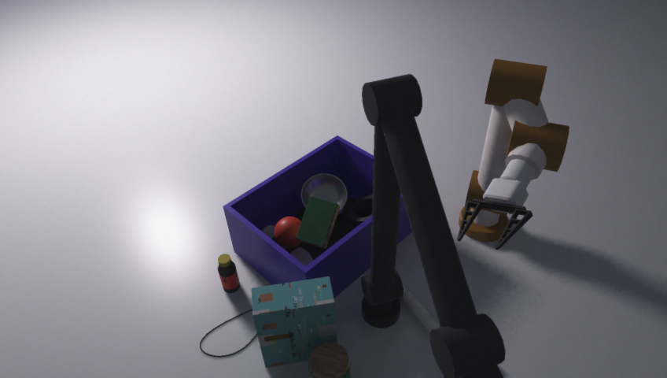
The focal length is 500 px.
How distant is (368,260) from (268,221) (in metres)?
0.301

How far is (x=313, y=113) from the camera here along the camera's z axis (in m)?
1.831

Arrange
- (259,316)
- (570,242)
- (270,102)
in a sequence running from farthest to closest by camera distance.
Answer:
(270,102), (570,242), (259,316)

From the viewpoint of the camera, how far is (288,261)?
111.0 centimetres

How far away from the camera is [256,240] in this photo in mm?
1188

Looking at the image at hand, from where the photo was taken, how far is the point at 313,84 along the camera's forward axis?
198.4cm

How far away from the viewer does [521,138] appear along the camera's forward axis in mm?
1032

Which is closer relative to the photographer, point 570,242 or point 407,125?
point 407,125

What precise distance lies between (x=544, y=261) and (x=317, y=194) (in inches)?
24.30

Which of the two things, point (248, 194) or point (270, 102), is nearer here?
point (248, 194)

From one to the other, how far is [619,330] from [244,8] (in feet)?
7.207

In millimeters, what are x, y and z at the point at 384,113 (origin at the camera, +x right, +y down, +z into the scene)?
(78, -116, 769)

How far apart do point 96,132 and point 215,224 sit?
69.2 centimetres

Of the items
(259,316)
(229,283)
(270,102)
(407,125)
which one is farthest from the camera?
(270,102)

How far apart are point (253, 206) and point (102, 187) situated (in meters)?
0.577

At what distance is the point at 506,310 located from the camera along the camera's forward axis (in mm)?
1184

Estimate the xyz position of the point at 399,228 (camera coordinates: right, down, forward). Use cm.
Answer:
(17.4, 10.4, 131.4)

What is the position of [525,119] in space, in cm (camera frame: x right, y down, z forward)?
(39.7, -14.4, 103.9)

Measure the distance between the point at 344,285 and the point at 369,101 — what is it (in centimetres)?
58.3

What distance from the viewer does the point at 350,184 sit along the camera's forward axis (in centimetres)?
149.5

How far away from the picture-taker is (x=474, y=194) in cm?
127.4

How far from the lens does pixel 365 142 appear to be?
1.690 metres
